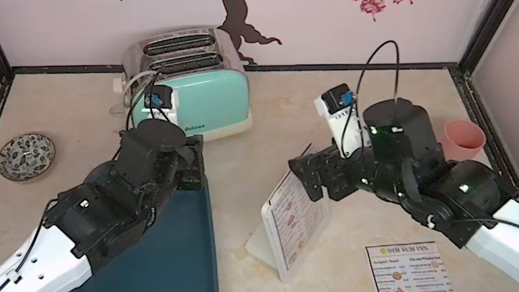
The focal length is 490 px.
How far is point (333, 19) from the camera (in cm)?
118.3
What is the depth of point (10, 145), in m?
1.022
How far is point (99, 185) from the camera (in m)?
0.558
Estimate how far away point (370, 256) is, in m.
0.918
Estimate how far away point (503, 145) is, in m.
1.142
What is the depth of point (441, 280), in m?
0.894
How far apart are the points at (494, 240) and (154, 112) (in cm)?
39.5
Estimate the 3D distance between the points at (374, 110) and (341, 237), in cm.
44.2
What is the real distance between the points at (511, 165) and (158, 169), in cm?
93.5
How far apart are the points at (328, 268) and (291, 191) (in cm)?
20.8
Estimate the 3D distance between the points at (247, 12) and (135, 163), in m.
0.738
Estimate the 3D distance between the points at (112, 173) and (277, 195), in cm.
31.3
